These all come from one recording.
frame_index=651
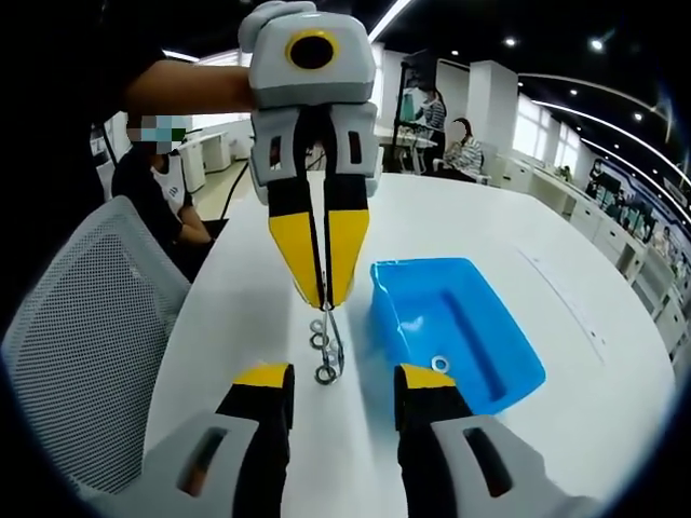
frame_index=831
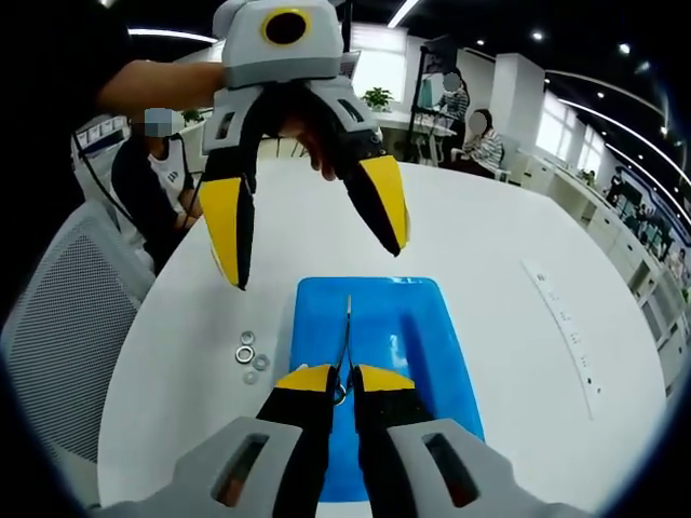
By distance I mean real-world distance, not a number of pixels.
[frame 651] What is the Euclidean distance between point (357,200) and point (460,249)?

0.309m

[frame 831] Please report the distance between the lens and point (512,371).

0.176m

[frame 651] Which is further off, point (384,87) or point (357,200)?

point (384,87)

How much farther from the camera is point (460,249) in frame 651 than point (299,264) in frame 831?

0.078m

